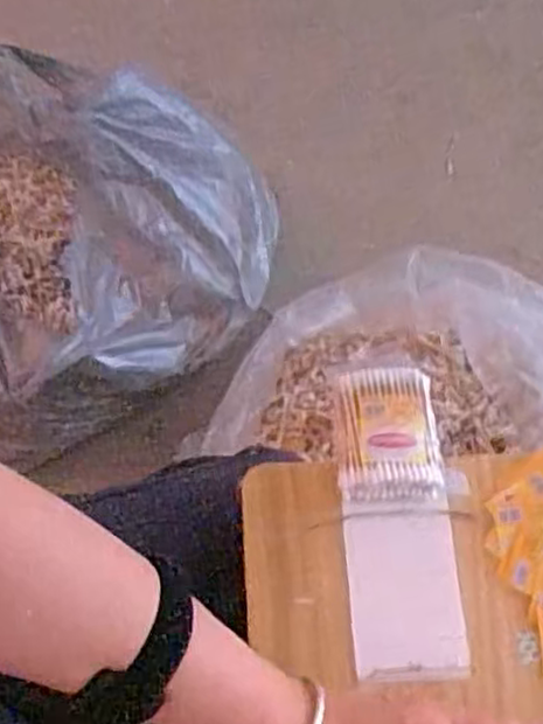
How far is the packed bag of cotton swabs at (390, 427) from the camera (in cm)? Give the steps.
Endpoints: (390, 366), (390, 503)
True size ~ 8.1 cm
Size in pixels = 503 - 366 = 137 px
Focal length ~ 840 px
Distance = focal length * true size / size in pixels = 840 * 8.1 / 137 = 49.7 cm
